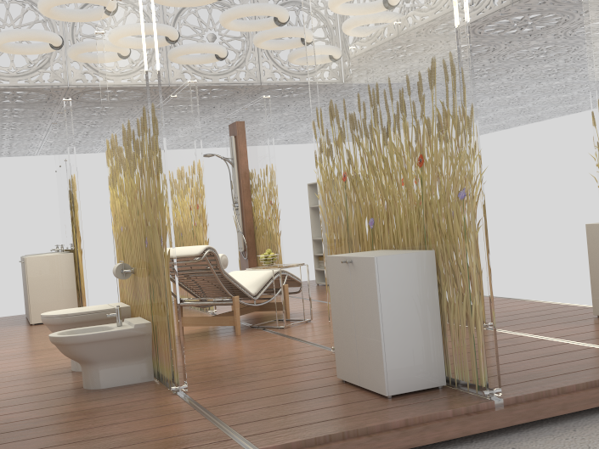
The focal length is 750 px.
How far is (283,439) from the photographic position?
328cm

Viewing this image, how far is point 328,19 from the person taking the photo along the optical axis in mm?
4925

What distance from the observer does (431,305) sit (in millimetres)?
3938

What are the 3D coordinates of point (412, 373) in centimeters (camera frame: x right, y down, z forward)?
(58, 77, 388)

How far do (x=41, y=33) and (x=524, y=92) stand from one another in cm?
823

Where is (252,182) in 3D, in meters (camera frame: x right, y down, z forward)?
(-0.65, -0.59, 10.41)

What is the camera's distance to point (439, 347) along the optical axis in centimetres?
395

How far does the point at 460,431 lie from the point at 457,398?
0.26 metres

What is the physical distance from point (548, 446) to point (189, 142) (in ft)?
19.5

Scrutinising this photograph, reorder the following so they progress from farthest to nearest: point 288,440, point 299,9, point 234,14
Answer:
point 299,9 → point 234,14 → point 288,440

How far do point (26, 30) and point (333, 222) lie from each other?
14.1 feet

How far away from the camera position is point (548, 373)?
409 centimetres

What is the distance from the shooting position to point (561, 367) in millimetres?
4210

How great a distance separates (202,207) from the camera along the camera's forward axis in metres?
8.34

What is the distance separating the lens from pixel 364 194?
4663 millimetres

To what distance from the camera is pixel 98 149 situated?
15.7 meters

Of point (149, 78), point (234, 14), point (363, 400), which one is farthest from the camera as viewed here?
point (234, 14)

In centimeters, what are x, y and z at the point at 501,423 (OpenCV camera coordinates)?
(96, 94, 358)

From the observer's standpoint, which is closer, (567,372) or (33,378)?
(567,372)

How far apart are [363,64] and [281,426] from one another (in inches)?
87.2

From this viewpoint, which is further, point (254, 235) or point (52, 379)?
point (254, 235)

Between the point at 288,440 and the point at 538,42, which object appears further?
the point at 538,42

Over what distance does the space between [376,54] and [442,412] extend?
6.77 feet
